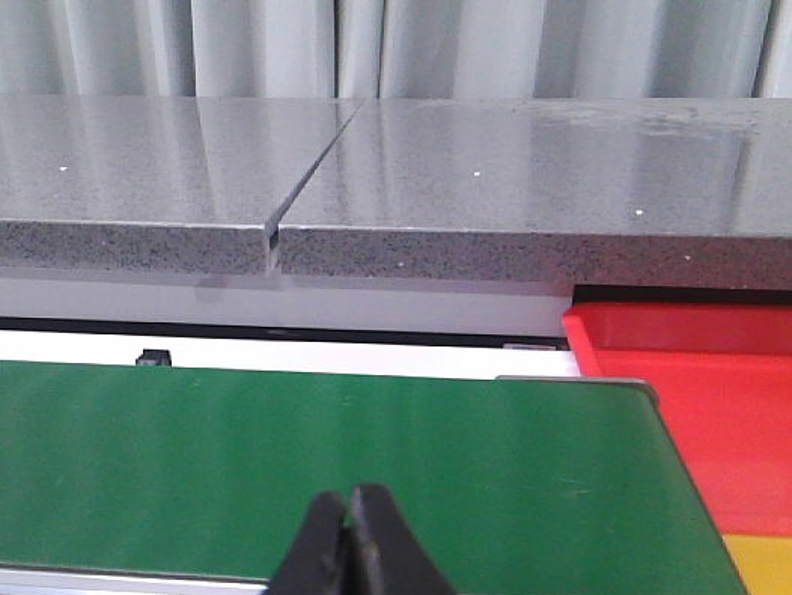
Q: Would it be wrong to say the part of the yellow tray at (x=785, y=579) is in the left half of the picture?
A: yes
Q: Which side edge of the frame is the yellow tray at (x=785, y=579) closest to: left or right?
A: right
